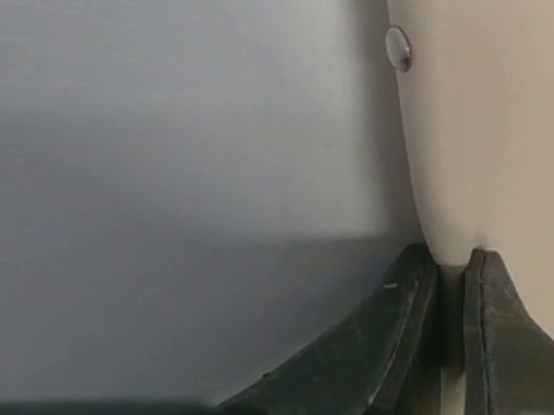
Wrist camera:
Query: From the camera, how far is the card holder near (549, 117) in inches? Tell me briefly.
Result: The depth is 5.4 in.
Query: please estimate depth for the point at (28, 249)
Answer in inches. Tell me briefly.
Result: 4.6 in.
Query: depth from camera for the point at (71, 89)
Answer in inches. Tell me briefly.
Result: That's 4.4 in.
Query: How far is the point at (258, 256) from me, looking through this camera in inches? Tell me briefly.
Result: About 5.3 in from the camera.
